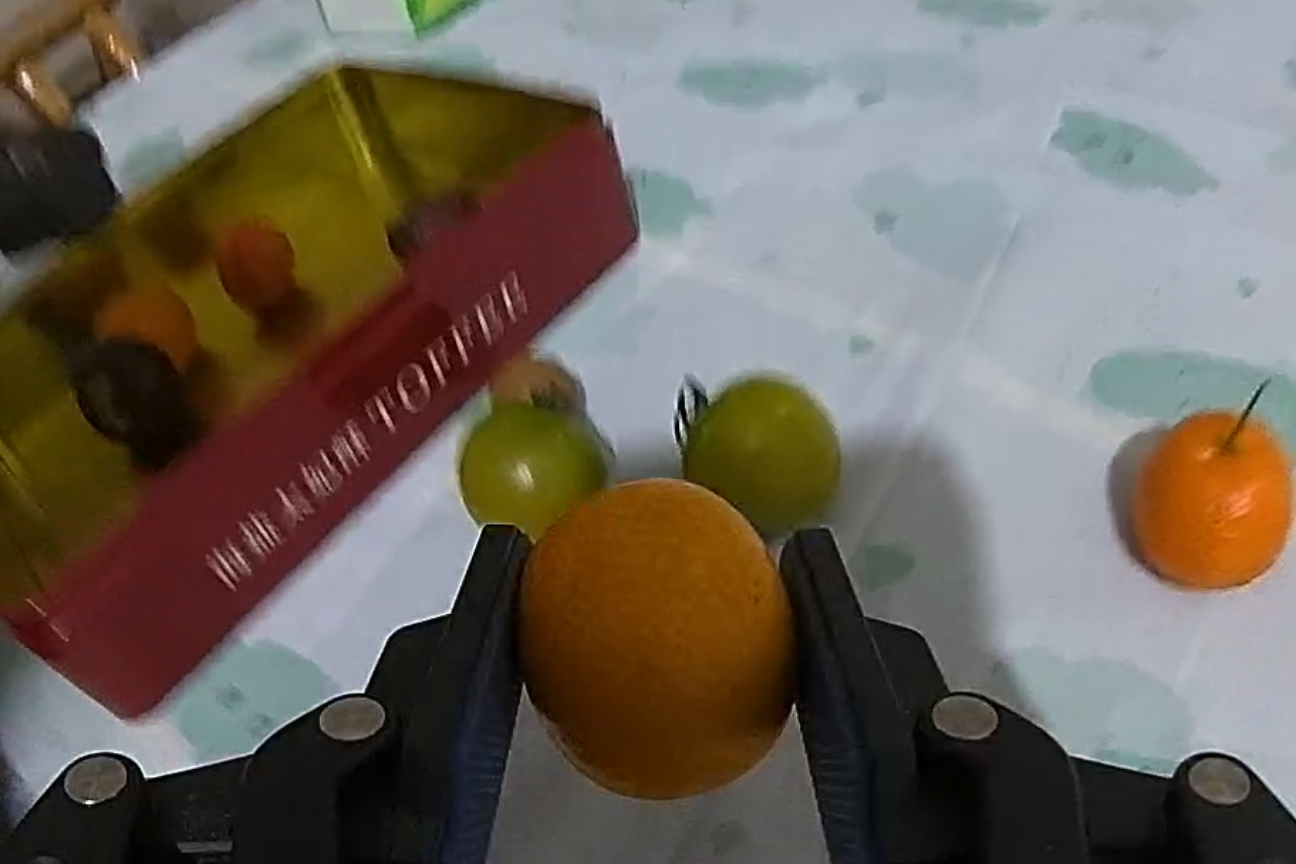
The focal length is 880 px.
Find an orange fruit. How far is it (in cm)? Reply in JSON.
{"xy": [657, 637], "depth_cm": 9.3}
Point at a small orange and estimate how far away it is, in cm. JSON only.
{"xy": [1210, 520], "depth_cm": 15.1}
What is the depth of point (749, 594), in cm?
9.9
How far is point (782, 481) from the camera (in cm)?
18.7
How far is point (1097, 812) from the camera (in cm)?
6.6
